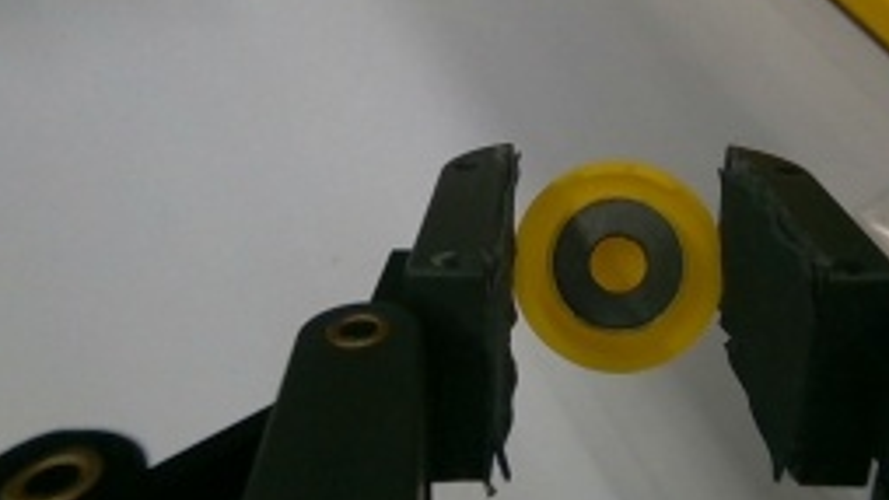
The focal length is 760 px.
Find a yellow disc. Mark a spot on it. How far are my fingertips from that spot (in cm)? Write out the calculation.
Where the fingertips would meet: pixel (601, 194), depth ≈ 11.2 cm
Yellow disc: pixel (631, 347), depth ≈ 8.9 cm
Forward = object depth - fingertip depth = 8.9 - 11.2 = -2.3 cm
Right of the fingertips ≈ 0.2 cm
Down from the fingertips ≈ 1.7 cm
Distance = √(forward² + right² + down²) = √((-2.3)² + 0.2² + 1.7²) = 2.9 cm
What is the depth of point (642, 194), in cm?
9.0
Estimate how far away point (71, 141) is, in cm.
24.0
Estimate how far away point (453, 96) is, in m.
0.240
